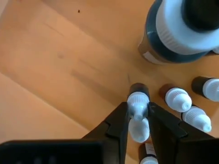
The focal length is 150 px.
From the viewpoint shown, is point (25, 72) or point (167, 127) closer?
point (167, 127)

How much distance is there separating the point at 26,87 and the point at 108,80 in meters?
0.09

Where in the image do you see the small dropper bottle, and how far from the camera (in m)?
(137, 101), 0.105 m

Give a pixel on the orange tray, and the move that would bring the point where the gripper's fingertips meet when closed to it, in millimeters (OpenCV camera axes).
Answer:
(35, 54), offset (-97, -47, 52)

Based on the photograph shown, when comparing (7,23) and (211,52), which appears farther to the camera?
(7,23)

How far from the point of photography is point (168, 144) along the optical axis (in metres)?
0.06

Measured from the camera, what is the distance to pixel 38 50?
0.16m

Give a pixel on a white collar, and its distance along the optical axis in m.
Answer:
(177, 36), 0.050 m

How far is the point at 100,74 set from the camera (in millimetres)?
152

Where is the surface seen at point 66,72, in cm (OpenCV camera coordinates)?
(-4.4, -1.0, 15.7)

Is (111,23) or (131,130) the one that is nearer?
(131,130)

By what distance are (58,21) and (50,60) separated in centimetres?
4.1

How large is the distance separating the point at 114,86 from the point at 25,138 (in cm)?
11.8

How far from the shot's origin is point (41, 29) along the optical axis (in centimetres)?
15.5

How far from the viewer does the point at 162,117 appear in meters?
0.07

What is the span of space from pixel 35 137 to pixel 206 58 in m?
0.20

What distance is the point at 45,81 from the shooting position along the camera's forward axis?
0.16m

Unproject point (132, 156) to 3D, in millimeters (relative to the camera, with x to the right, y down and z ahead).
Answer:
(25, 82, 159)

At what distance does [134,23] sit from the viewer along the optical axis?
0.462 ft

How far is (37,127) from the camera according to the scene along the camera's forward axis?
0.564 feet
